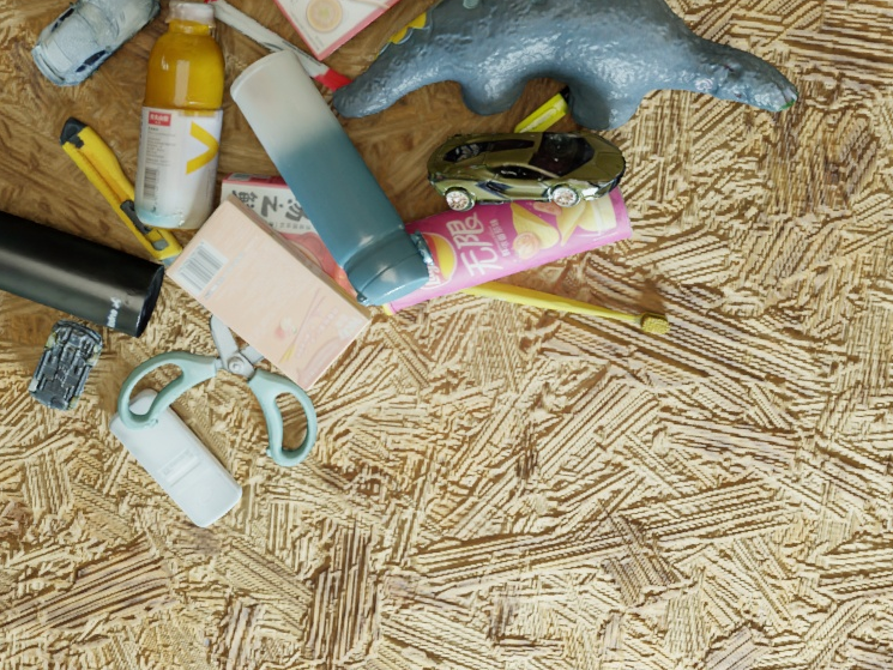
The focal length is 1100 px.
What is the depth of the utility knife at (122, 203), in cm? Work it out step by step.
Opposite edges: (65, 123), (176, 258)
Physical size across the line of sight ≈ 15.3 cm
Apparent size = sqrt((176 - 65)^2 + (258 - 123)^2) = 175 px
Distance from the camera = focal length * physical size / apparent size = 1100 * 15.3 / 175 = 96.2 cm
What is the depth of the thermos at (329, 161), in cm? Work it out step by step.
Opposite edges: (257, 60), (407, 295)
Physical size across the line of sight ≈ 22.3 cm
Apparent size = sqrt((407 - 257)^2 + (295 - 60)^2) = 279 px
Distance from the camera = focal length * physical size / apparent size = 1100 * 22.3 / 279 = 87.9 cm
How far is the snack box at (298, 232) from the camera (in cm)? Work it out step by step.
Opposite edges: (221, 186), (352, 287)
Physical size across the line of sight ≈ 14.2 cm
Apparent size = sqrt((352 - 221)^2 + (287 - 186)^2) = 165 px
Distance from the camera = focal length * physical size / apparent size = 1100 * 14.2 / 165 = 94.7 cm
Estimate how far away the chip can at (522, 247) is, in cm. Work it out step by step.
Opposite edges: (385, 307), (631, 230)
Physical size across the line of sight ≈ 21.3 cm
Apparent size = sqrt((631 - 385)^2 + (307 - 230)^2) = 258 px
Distance from the camera = focal length * physical size / apparent size = 1100 * 21.3 / 258 = 90.8 cm
